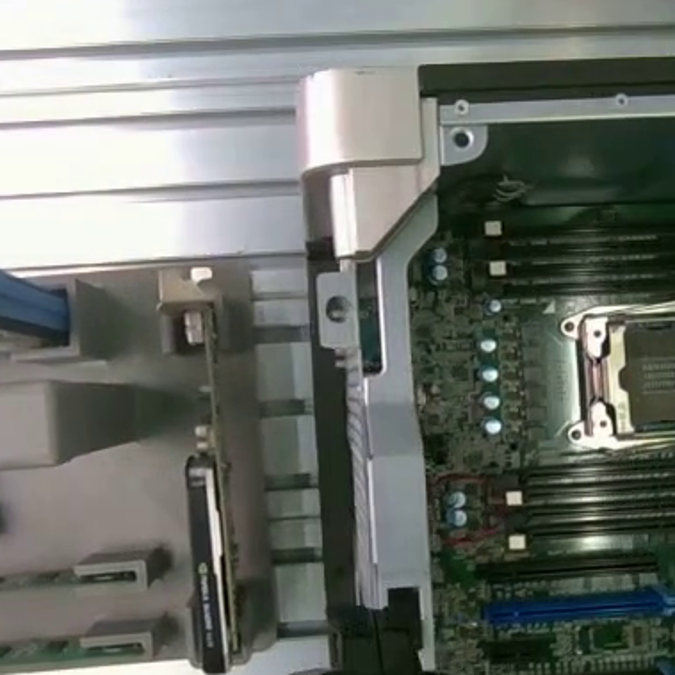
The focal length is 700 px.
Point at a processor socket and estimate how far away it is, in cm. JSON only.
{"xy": [663, 380], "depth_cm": 36.3}
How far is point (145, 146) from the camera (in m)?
0.383
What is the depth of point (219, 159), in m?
0.383
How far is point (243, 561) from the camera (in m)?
0.368
